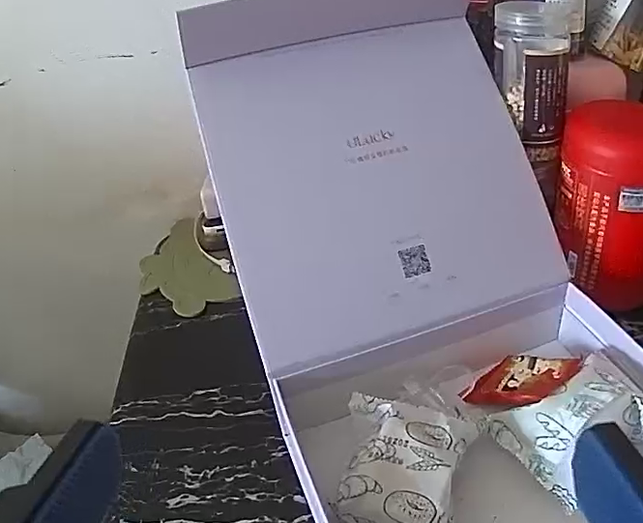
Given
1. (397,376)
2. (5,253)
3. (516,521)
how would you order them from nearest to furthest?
(516,521) < (397,376) < (5,253)

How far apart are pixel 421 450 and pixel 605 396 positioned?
0.113 metres

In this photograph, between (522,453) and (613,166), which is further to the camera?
(613,166)

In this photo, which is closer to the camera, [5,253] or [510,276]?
[510,276]

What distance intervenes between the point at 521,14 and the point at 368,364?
0.888ft

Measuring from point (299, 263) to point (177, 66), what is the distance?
0.286 m

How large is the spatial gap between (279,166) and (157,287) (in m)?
0.222

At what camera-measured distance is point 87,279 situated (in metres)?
0.686

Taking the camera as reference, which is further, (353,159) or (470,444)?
(353,159)

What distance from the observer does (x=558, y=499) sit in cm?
31.6

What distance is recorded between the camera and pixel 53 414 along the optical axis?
32.41 inches

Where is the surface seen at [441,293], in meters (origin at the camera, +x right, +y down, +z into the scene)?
(0.079, 0.021, 0.386)

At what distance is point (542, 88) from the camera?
406mm

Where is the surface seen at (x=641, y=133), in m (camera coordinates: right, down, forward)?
(0.230, -0.092, 0.378)

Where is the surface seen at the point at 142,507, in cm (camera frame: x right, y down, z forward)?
(-11.9, 16.2, 35.7)

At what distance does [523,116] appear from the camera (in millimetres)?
422

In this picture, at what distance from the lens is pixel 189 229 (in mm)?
623

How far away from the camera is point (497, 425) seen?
356 millimetres

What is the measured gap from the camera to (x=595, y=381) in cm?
32.7

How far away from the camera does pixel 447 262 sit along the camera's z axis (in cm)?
39.1

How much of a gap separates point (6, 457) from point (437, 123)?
0.653 metres

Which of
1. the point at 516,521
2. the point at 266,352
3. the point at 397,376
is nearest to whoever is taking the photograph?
the point at 516,521

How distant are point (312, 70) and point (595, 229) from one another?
241mm
